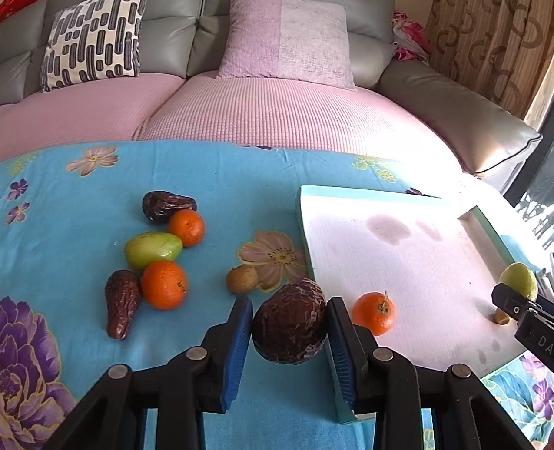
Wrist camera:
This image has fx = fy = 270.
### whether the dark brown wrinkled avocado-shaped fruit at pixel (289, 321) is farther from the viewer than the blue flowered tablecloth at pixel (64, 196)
Nope.

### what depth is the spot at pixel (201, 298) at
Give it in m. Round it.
Approx. 0.21 m.

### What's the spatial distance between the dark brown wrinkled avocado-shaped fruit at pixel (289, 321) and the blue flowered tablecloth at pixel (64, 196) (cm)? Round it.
Approx. 33 cm.

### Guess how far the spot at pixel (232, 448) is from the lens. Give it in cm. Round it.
Approx. 13 cm.

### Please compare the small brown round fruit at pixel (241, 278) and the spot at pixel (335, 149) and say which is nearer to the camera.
The small brown round fruit at pixel (241, 278).

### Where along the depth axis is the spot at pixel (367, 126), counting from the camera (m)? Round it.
Approx. 0.52 m.

